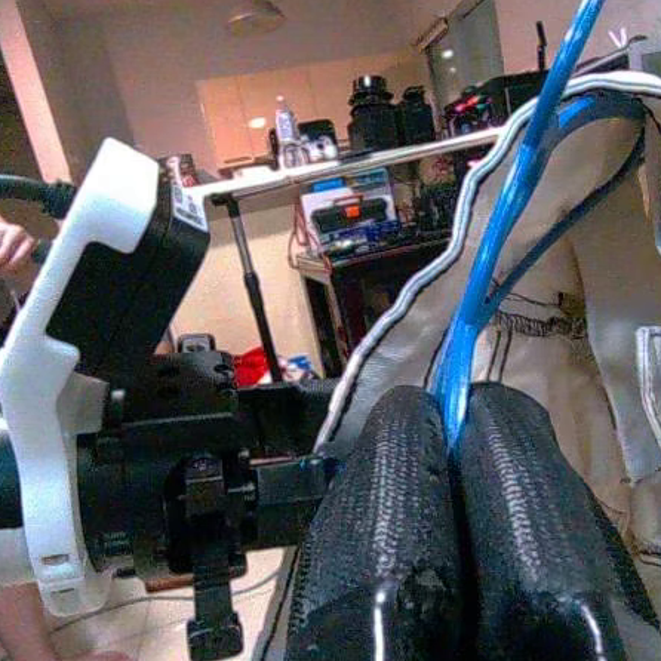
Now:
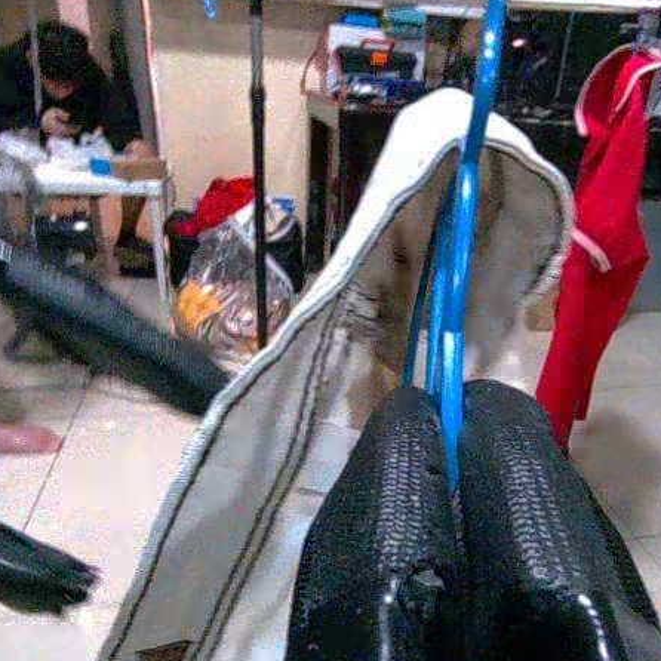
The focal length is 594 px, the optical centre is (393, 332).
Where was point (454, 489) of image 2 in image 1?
on the gripper
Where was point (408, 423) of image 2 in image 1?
on the gripper
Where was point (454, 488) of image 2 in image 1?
on the gripper
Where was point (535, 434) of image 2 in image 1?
on the gripper
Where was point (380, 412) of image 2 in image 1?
on the gripper
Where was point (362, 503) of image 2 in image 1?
on the gripper
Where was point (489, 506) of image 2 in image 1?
on the gripper
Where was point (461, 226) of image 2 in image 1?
moved
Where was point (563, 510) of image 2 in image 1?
on the gripper
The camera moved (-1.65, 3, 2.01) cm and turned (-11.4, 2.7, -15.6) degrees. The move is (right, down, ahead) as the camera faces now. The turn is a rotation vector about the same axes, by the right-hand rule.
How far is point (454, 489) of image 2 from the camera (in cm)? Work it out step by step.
In image 1: it moves with the camera, so can't triangulate
Depth by eye ≈ 7.6 cm
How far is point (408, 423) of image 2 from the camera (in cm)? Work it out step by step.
In image 1: it moves with the camera, so can't triangulate
Depth by eye ≈ 7.5 cm
